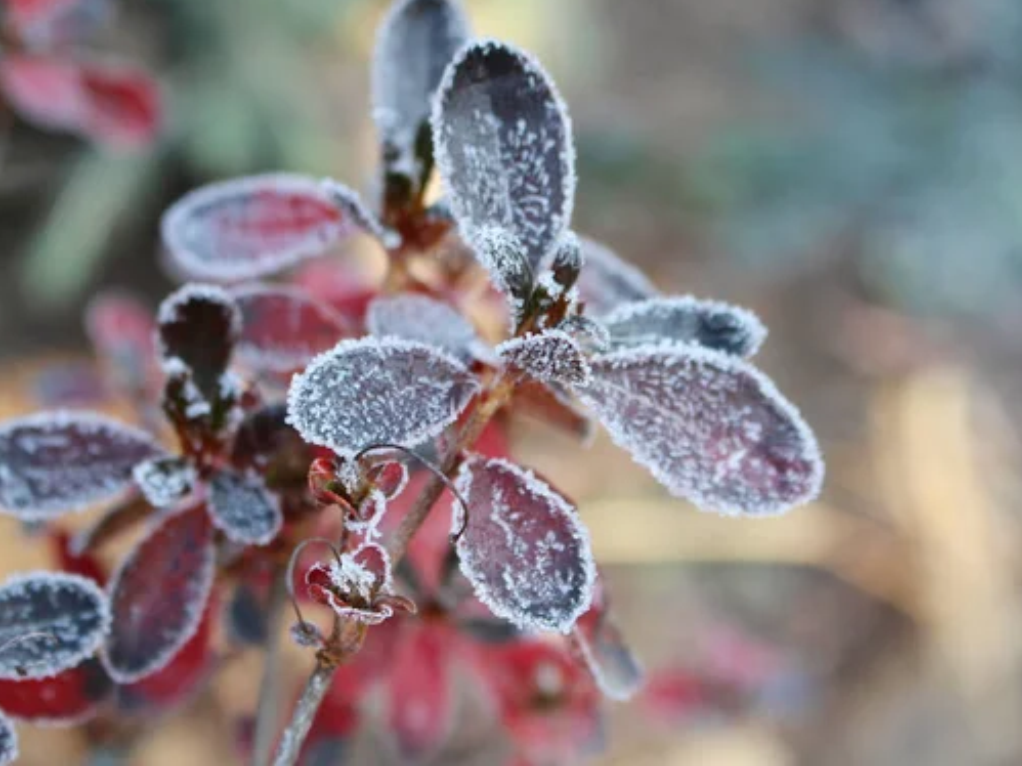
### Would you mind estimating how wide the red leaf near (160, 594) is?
9mm

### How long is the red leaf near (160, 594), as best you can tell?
19mm

